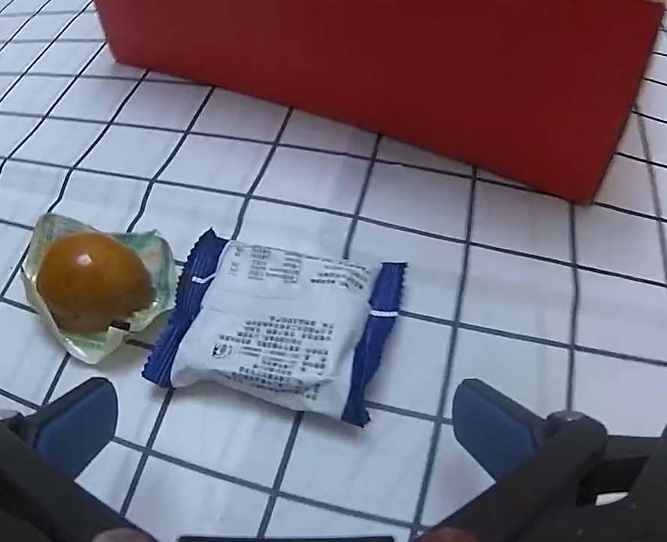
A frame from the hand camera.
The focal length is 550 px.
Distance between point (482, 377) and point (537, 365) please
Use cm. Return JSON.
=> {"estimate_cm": 2.3}
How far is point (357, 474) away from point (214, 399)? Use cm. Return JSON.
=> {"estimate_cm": 5.8}
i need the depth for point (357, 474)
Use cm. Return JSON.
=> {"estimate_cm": 17.8}
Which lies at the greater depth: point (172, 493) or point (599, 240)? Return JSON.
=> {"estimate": "point (599, 240)"}
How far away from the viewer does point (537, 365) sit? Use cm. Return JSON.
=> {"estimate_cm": 19.8}
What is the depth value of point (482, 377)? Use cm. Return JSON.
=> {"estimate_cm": 19.7}
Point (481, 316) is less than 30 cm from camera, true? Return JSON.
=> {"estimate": true}
